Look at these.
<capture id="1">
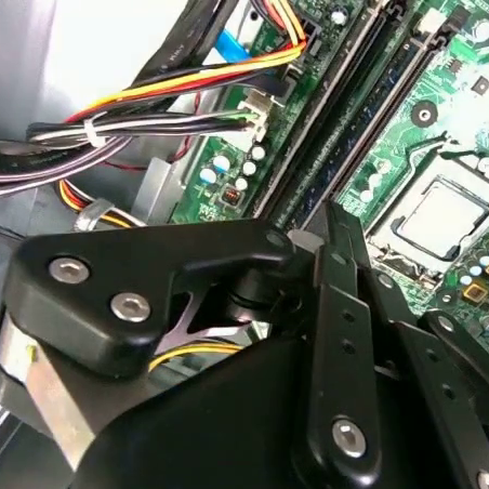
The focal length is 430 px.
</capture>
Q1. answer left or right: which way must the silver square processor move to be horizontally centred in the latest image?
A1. Left

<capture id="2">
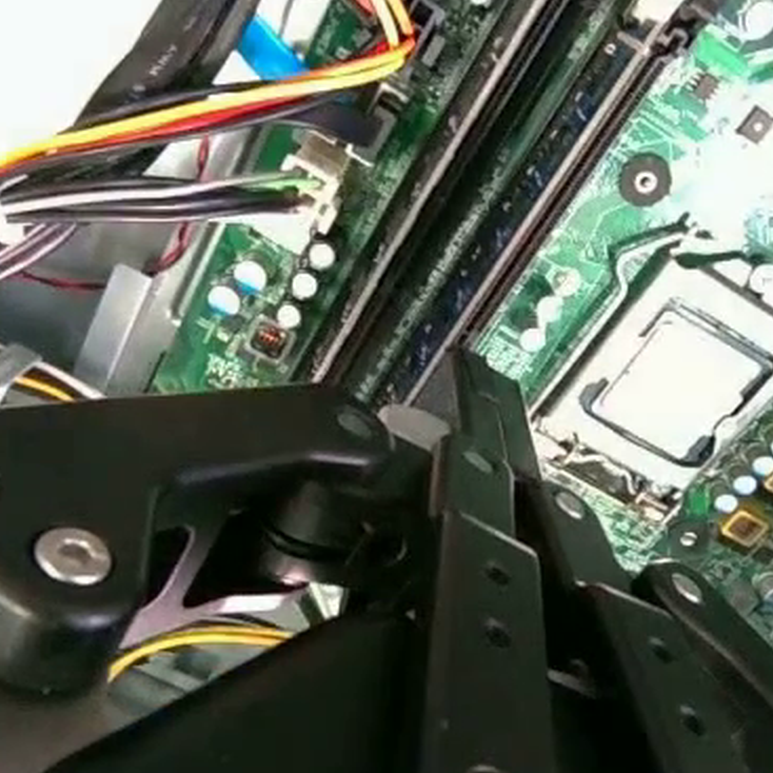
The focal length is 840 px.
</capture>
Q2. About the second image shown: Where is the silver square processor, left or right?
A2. Right

